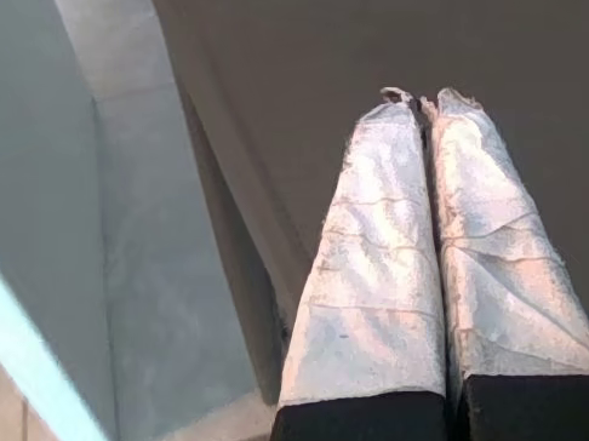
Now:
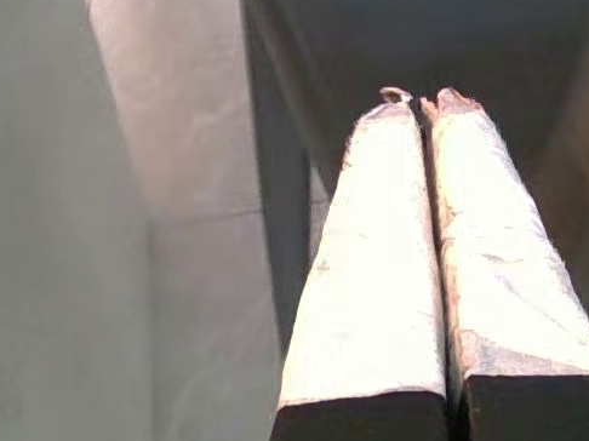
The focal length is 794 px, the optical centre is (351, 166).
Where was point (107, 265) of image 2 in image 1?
[47, 94]
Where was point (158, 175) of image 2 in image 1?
[99, 63]
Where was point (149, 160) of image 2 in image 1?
[91, 53]
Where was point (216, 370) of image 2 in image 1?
[155, 201]
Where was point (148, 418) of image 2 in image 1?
[98, 236]
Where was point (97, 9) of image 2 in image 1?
out of view
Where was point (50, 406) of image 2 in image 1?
out of view
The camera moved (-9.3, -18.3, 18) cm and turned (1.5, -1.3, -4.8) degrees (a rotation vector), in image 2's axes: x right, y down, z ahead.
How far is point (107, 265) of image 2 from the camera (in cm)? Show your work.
Match in image 1: (47, 94)
Lens distortion: small
Corrected for the turn = (47, 94) rotated by (-1.5, 1.3, 4.8) degrees = (74, 91)
Parallax in y = 91 - 265 = -174 px
Pixels from centre = 91 - 166 = -75 px
Depth = (focal length * move down - pixels from centre * move ahead) / parallax = (794 * (-18.3) - (-75) * 18) / (-174) = (-14530.2 - (-1350)) / (-174) = -13180.2 / (-174) = 75.7 cm
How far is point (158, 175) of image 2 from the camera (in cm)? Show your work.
Match in image 1: (99, 63)
Lens distortion: small
Corrected for the turn = (99, 63) rotated by (-1.5, 1.3, 4.8) degrees = (128, 65)
Parallax in y = 65 - 175 = -110 px
Pixels from centre = 65 - 166 = -101 px
Depth = (focal length * move down - pixels from centre * move ahead) / parallax = (794 * (-18.3) - (-101) * 18) / (-110) = (-14530.2 - (-1818)) / (-110) = -12712.2 / (-110) = 115.6 cm
